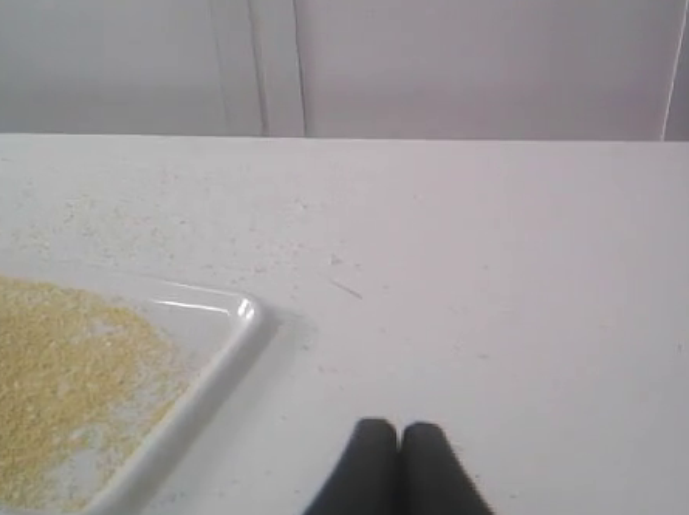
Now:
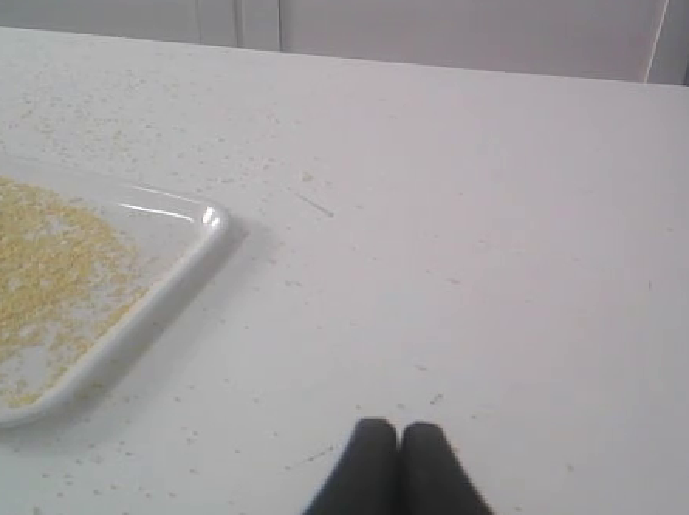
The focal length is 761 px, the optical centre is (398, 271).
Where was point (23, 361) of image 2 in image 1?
[74, 465]
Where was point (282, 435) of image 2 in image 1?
out of view
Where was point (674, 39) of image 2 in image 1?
[686, 95]
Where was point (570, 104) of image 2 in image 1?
[588, 168]
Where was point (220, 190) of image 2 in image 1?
[253, 281]
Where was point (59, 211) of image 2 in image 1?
[102, 312]
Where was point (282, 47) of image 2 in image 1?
[306, 133]
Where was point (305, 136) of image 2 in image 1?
[332, 220]
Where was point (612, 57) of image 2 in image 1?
[627, 117]
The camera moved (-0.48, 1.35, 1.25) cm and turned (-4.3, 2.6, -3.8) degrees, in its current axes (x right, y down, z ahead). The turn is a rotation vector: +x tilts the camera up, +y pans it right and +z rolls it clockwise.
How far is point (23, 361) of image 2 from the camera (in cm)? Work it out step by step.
In image 1: (74, 465)
Lens distortion: small
With the camera's turn undone = (74, 465) rotated by (4.3, -2.6, 3.8) degrees = (27, 386)
Disparity in y = 386 − 361 = 25 px
Pixels from centre = 386 − 271 = 115 px
Depth = (focal length × move down − pixels from centre × move ahead) / disparity = (761 × 1.35 − 115 × 1.25) / 25 = (1027.35 − 143.75) / 25 = 883.6 / 25 = 35.3 cm
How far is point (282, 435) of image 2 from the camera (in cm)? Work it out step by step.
In image 1: out of view, so can't triangulate
Depth ≈ 33.4 cm
